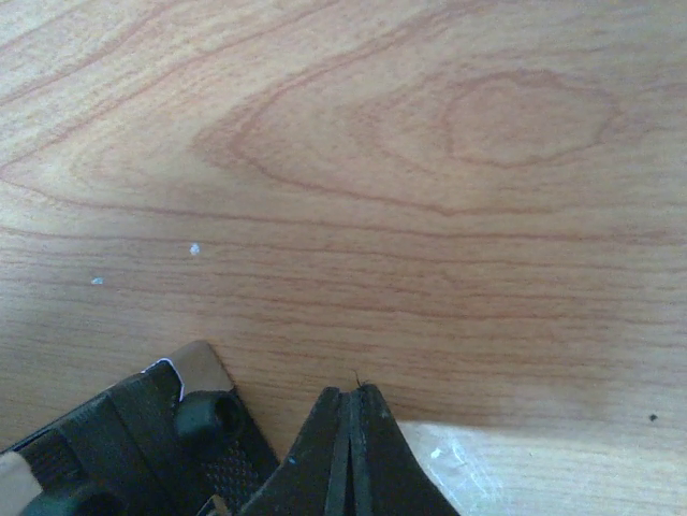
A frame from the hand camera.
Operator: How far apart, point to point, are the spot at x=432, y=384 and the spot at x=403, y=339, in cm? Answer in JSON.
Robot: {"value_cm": 1.2}
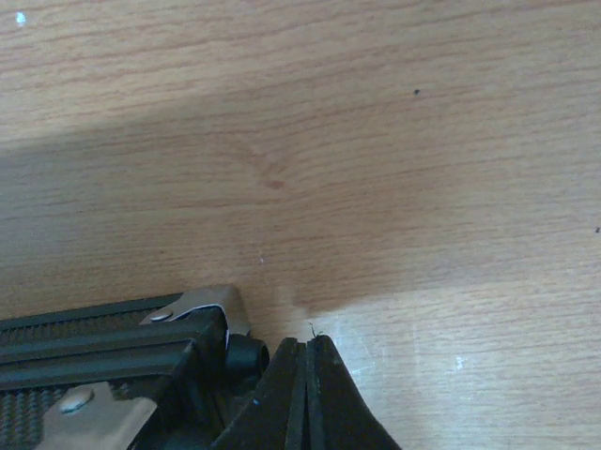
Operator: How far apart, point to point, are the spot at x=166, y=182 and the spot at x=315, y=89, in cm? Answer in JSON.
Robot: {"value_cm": 4.8}
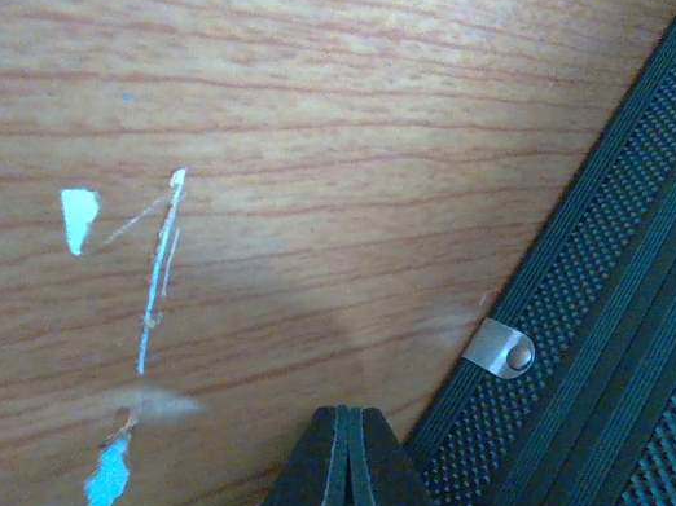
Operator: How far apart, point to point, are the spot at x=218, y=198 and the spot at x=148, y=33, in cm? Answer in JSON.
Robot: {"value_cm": 2.3}
